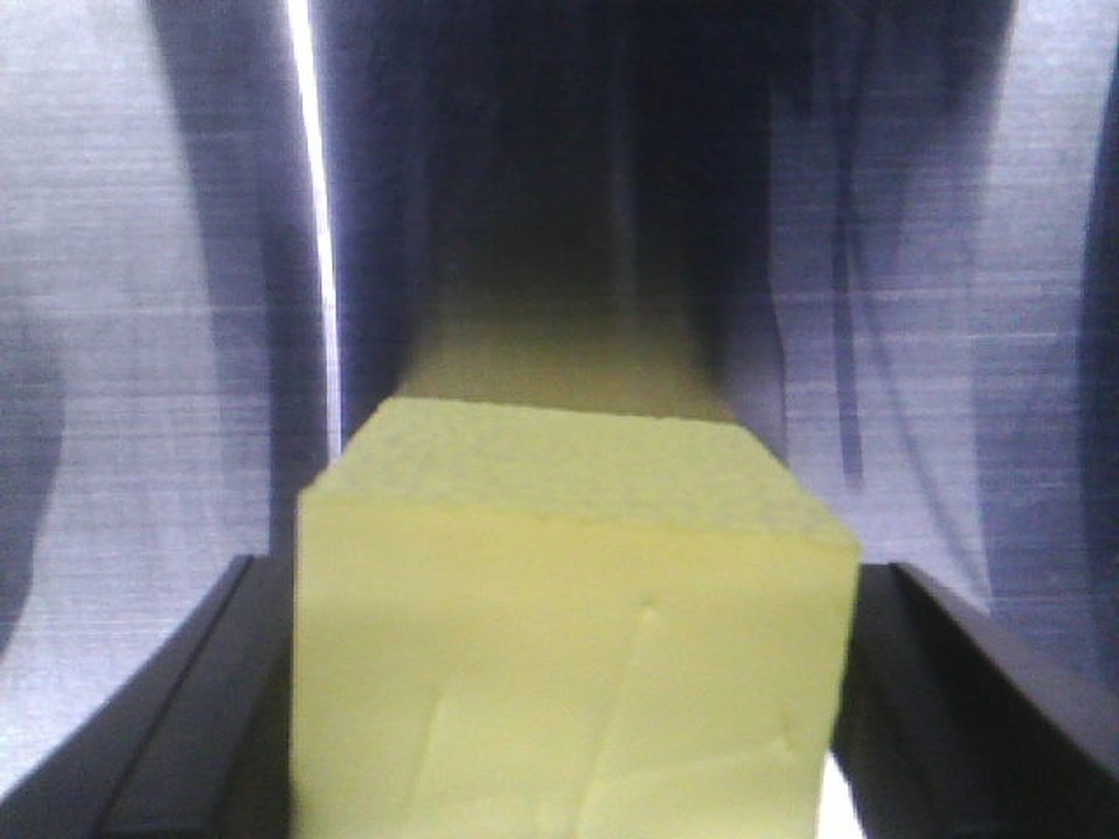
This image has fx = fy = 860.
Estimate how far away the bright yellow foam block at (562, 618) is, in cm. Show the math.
Real size ≈ 5.4 cm
Edge pixels: (298, 618), (848, 618)
Size in the image = 848 - 298 = 550 px
Distance from the camera = focal length * real size / size in the image = 860 * 5.4 / 550 = 8.4 cm
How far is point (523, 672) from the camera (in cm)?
8.7
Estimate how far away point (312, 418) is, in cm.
14.1
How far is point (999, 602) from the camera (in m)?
0.15
